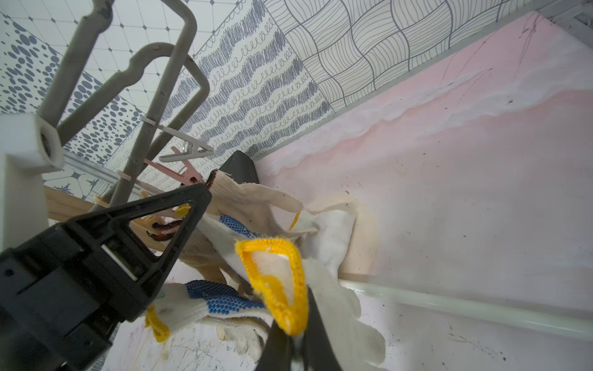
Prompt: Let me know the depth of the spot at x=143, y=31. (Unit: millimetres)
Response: Roughly 397 mm.

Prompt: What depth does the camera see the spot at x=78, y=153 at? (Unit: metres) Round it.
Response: Roughly 0.70 m.

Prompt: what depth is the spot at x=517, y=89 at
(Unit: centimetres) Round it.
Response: Roughly 26 cm.

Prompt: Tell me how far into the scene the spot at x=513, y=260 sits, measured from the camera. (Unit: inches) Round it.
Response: Roughly 8 in.

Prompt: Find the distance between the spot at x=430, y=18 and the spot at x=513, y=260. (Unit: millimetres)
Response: Roughly 361 mm.

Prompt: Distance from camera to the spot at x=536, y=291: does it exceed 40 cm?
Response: No.

